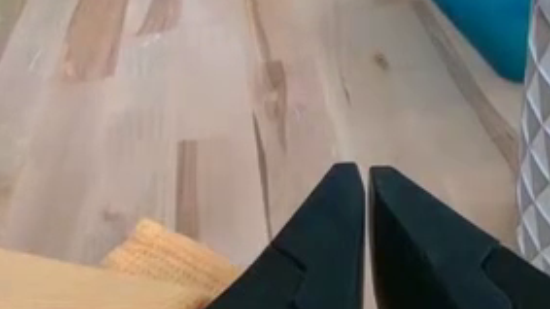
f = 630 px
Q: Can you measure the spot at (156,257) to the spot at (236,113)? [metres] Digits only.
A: 0.112
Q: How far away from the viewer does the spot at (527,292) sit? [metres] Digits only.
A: 0.065
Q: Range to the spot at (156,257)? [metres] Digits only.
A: 0.294
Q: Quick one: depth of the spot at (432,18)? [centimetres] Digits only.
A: 42.5
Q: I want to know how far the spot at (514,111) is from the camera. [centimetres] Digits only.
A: 34.0
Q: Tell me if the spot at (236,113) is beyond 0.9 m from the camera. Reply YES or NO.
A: NO.
